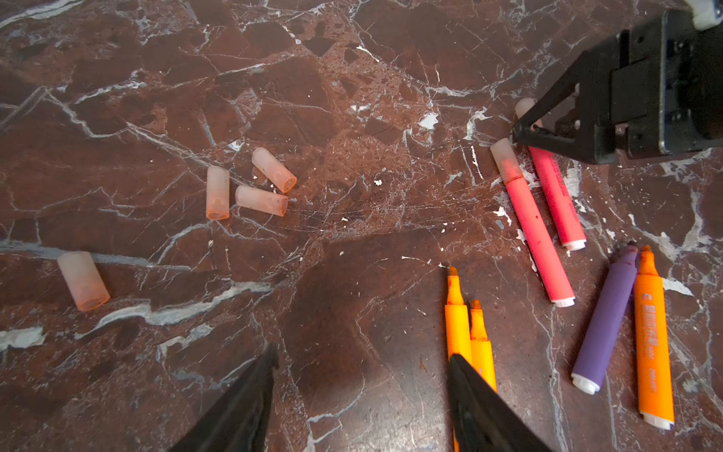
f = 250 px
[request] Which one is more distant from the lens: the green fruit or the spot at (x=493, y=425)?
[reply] not found
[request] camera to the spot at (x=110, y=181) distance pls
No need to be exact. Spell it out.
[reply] twenty centimetres
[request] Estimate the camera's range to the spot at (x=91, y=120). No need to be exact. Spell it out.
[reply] twenty-one centimetres
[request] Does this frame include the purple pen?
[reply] yes
